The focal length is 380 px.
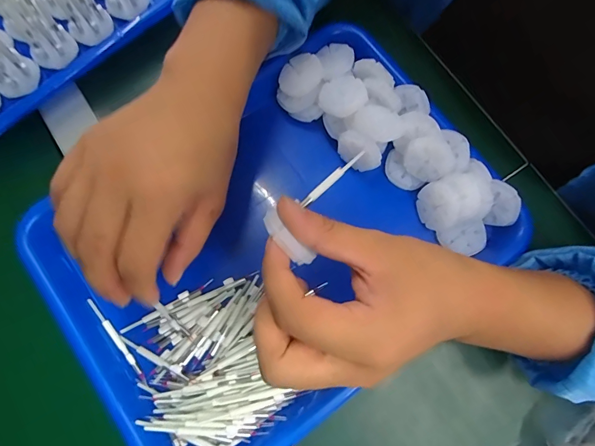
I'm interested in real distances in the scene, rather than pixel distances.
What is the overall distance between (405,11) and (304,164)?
0.184 metres

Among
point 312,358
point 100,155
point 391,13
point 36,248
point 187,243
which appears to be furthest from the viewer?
point 391,13

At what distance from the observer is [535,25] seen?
341 mm

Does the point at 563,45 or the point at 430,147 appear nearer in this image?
the point at 430,147

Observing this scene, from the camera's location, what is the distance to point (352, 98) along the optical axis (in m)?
0.301

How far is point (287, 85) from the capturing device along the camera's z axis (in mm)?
313

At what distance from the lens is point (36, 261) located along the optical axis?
280 mm

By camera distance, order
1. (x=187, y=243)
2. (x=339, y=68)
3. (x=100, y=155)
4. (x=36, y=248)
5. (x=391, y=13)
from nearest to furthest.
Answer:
1. (x=100, y=155)
2. (x=187, y=243)
3. (x=36, y=248)
4. (x=339, y=68)
5. (x=391, y=13)

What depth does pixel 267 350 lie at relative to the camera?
0.193 meters

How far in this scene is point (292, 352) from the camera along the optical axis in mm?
195

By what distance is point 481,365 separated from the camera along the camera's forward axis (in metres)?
0.300

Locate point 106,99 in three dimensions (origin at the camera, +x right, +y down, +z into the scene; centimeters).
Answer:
(-18.3, -11.8, 35.9)

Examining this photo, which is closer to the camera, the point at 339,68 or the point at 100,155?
the point at 100,155

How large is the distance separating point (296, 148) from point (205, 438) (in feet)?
0.767

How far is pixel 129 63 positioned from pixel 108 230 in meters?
0.219

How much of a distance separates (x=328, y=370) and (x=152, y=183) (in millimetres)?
138

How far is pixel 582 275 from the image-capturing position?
9.87 inches

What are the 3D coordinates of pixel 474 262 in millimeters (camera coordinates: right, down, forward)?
(108, 24, 232)

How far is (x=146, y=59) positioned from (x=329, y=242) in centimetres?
28.7

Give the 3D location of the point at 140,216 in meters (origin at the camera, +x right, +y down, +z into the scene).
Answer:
(-0.087, -0.003, 0.207)

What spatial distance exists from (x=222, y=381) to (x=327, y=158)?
0.200 meters

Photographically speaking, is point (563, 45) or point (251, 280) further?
point (563, 45)

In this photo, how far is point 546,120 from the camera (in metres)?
0.358
